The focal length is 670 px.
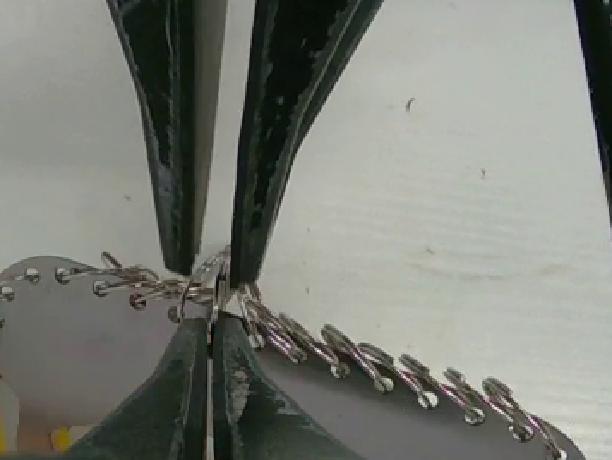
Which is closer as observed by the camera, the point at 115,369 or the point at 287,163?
the point at 287,163

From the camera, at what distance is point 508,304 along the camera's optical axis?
0.232 m

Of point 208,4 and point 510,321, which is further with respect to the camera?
point 510,321

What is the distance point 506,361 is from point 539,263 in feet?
0.128

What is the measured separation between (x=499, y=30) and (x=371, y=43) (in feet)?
0.182

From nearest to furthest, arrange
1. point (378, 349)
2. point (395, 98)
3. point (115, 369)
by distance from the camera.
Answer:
point (115, 369), point (378, 349), point (395, 98)

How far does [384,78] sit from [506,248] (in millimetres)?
83

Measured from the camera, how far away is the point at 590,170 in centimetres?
26.2

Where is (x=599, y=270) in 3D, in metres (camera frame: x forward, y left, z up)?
(0.242, -0.100, -0.014)

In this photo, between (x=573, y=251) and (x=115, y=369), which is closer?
(x=115, y=369)

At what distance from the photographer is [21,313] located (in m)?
0.161

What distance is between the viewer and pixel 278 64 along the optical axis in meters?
0.097

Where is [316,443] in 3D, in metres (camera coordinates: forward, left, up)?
(0.080, -0.001, -0.026)

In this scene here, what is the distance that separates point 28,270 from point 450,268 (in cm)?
14.0

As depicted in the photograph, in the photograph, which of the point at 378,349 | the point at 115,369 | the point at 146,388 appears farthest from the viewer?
the point at 378,349

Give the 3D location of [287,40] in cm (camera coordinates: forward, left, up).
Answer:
(9.5, 0.3, 2.7)

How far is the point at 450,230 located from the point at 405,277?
2.5cm

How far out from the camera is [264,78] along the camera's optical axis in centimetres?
9.9

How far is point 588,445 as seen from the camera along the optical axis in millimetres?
213

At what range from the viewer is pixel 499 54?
0.937ft

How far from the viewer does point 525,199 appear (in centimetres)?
25.3

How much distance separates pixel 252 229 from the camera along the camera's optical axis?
0.117 metres

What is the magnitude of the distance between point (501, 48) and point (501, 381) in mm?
142
